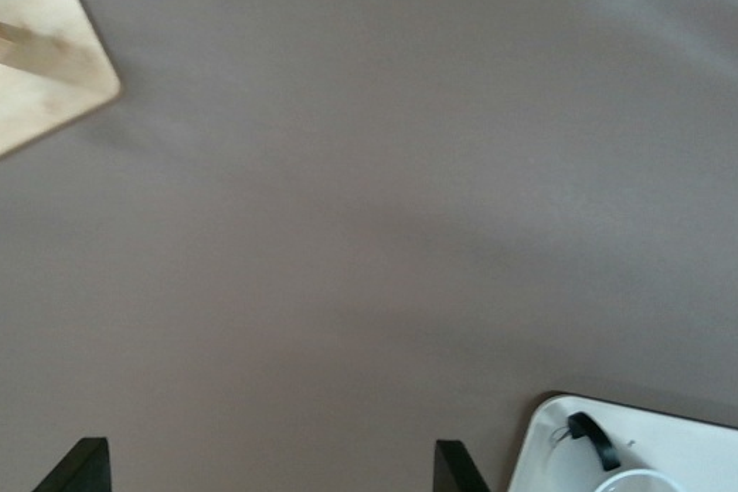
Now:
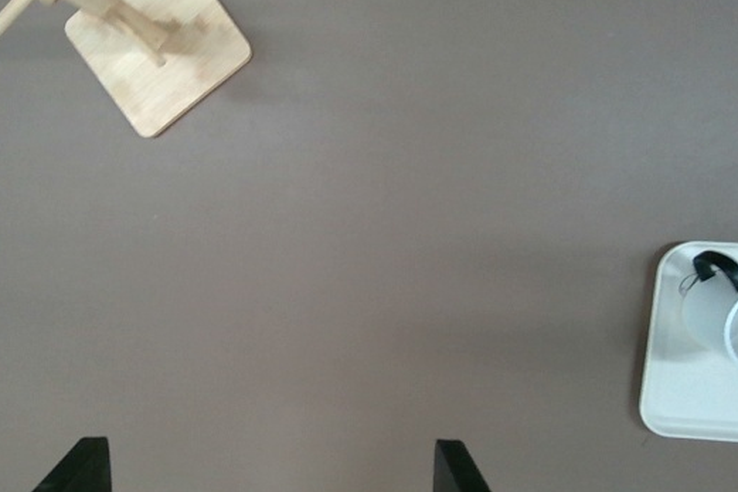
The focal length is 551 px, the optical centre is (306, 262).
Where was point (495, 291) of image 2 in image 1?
[360, 413]
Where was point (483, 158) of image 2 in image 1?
[373, 267]
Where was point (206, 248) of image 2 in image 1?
[30, 312]
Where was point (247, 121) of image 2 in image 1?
[102, 170]
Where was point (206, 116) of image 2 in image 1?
[51, 154]
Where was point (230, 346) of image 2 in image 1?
[45, 429]
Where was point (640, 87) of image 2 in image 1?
[552, 223]
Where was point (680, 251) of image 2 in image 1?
[558, 403]
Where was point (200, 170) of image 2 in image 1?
[35, 218]
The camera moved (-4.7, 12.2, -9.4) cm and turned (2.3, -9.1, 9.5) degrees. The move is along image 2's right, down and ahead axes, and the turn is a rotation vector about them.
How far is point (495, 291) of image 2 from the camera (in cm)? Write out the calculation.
Same point in image 1: (360, 413)
Lens distortion: small
Without the rotation = (360, 413) rotated by (-2.3, 9.1, -9.5) degrees = (479, 423)
Parallax in y = 423 - 291 = 132 px
Pixels from centre = 423 - 262 = 161 px
Depth = (focal length * move down - pixels from centre * move ahead) / parallax = (551 * 12.2 - 161 * (-9.4)) / 132 = (6722.2 - (-1513.4)) / 132 = 8235.6 / 132 = 62.4 cm
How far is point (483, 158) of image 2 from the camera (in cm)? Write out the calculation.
Same point in image 1: (373, 267)
Lens distortion: small
Without the rotation = (373, 267) rotated by (-2.3, 9.1, -9.5) degrees = (466, 271)
Parallax in y = 271 - 158 = 113 px
Pixels from centre = 271 - 262 = 9 px
Depth = (focal length * move down - pixels from centre * move ahead) / parallax = (551 * 12.2 - 9 * (-9.4)) / 113 = (6722.2 - (-84.6)) / 113 = 6806.8 / 113 = 60.2 cm
